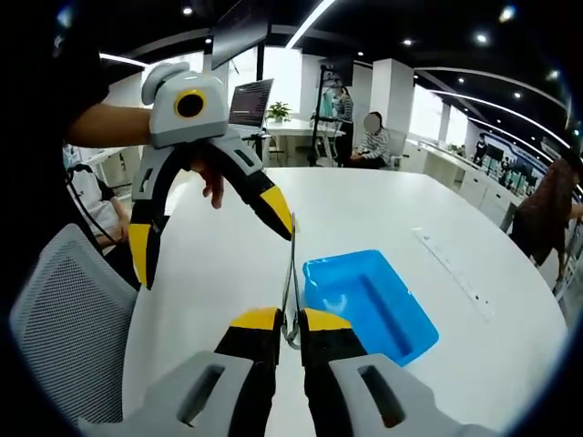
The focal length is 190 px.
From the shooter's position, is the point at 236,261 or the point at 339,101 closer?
the point at 236,261

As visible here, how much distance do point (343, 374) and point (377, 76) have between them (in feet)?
15.672

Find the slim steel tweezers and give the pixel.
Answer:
[291, 269]

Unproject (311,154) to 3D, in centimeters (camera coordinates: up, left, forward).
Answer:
(80.5, -22.6, 215.9)

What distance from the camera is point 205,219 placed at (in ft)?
1.309

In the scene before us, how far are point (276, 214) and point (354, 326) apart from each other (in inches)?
7.04

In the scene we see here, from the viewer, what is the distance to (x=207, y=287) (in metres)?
0.255

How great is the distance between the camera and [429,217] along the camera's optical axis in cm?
48.0

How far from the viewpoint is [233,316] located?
8.72 inches

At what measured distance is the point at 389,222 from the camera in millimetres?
438

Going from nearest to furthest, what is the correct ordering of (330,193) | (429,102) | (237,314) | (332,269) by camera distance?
(237,314), (332,269), (330,193), (429,102)

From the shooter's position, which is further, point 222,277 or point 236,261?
point 236,261

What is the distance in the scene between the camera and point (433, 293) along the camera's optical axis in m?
0.253

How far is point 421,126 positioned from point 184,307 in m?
5.496

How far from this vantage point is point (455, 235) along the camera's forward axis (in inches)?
15.93

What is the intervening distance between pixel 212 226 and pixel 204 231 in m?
0.023

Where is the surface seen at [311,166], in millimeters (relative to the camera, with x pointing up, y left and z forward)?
(707, -240, 2325)

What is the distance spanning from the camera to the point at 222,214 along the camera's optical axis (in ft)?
1.384
